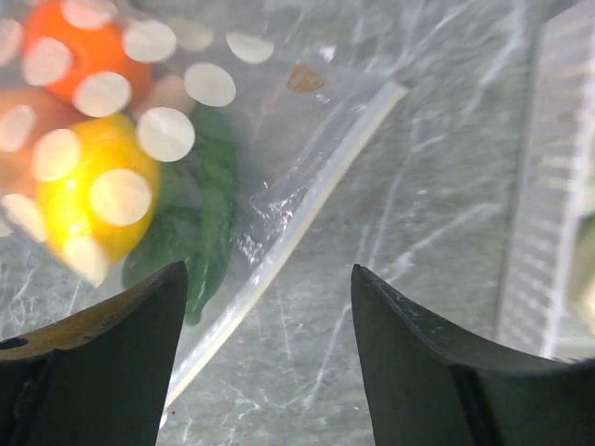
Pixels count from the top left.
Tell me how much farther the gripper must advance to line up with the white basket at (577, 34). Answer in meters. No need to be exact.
0.18 m
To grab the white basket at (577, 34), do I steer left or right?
right
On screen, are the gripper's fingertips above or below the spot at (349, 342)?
above
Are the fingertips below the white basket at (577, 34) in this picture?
yes
